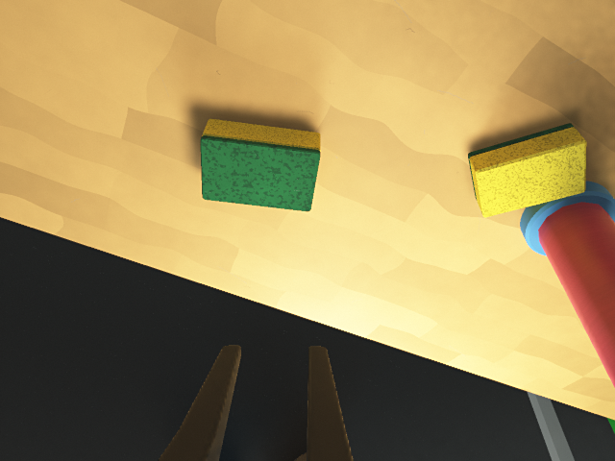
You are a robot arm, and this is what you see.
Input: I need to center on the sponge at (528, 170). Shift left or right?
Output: Right
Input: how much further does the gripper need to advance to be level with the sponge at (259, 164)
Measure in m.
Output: Approx. 0.288 meters
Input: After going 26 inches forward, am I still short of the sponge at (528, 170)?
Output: No
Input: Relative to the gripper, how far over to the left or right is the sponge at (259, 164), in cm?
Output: 3.7 centimeters to the left
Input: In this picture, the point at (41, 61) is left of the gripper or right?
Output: Left
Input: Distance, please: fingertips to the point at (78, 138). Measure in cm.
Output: Approx. 38.8 centimeters
